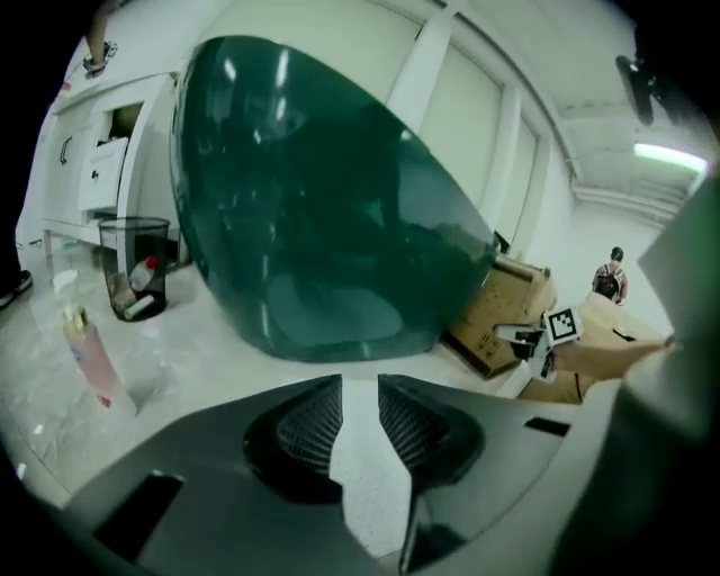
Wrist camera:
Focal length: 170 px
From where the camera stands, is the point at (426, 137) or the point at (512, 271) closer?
the point at (512, 271)
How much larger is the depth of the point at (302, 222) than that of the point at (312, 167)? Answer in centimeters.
approximately 4.0 cm
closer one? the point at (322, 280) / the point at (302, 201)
the point at (302, 201)
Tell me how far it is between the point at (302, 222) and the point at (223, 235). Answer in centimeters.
approximately 13.7 cm
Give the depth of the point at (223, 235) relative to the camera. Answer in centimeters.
approximately 23.2 cm
